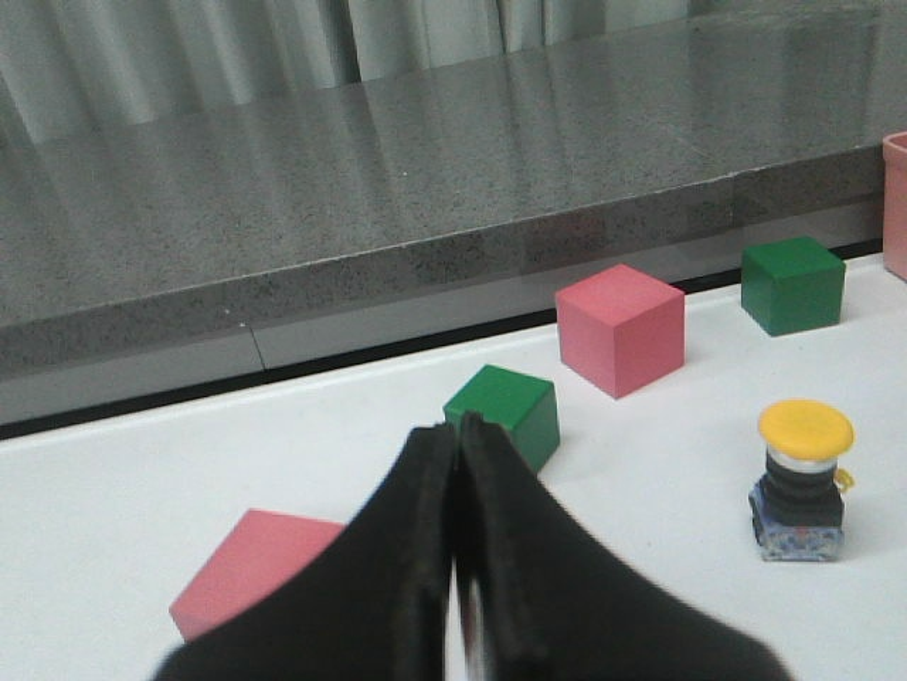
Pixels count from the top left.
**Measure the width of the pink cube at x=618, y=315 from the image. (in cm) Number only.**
9.1

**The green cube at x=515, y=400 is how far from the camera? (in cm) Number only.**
40.0

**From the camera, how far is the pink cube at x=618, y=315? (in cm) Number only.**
44.2

